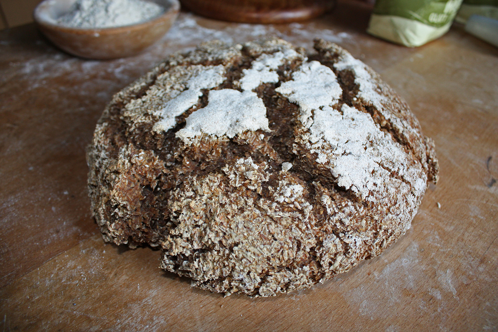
So how far is the cracked bread crust at (259, 165) from the point at (415, 151)?
A) 214 mm
B) 124 mm
C) 42 mm
D) 72 mm
-> B
is the camera less than 100 mm away from the cracked bread crust
A) Yes
B) No
-> B
How far does the point at (415, 151) lie from the point of view of this shot?
A) 1188 mm
B) 609 mm
C) 160 mm
D) 312 mm
-> D
